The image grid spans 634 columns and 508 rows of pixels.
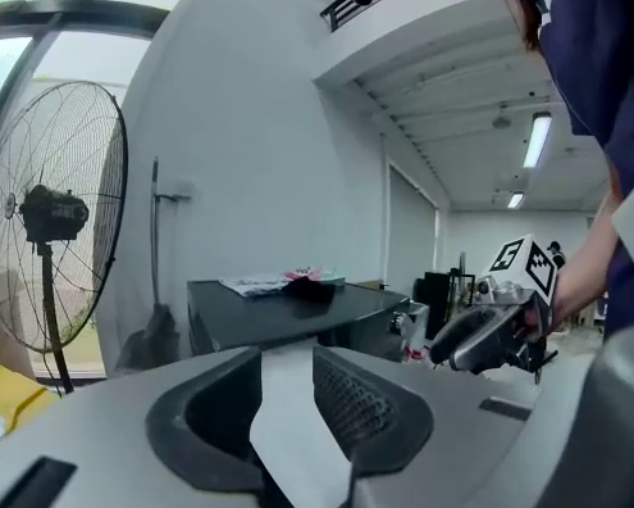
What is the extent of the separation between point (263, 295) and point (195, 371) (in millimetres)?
463

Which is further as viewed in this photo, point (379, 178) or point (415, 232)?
point (415, 232)

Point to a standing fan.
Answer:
[49, 217]

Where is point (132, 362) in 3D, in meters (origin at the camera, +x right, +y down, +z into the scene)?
(-0.667, 0.412, 0.472)

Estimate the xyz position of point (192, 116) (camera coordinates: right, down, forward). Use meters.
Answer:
(-0.619, -0.721, 0.748)

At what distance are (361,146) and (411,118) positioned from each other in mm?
1119

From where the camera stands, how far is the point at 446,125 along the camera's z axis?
91.69 inches

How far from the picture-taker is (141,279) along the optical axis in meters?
0.629

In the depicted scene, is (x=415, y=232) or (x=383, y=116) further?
(x=415, y=232)

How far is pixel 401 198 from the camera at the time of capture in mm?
3222

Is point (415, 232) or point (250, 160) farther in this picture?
point (415, 232)

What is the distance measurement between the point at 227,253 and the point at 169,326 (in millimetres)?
457

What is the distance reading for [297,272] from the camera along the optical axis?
2.557 feet

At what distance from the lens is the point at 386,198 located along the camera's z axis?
246.0 cm

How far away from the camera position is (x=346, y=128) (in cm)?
178.6

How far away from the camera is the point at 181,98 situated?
0.685m

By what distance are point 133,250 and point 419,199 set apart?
4.888 m

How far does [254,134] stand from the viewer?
1032 mm
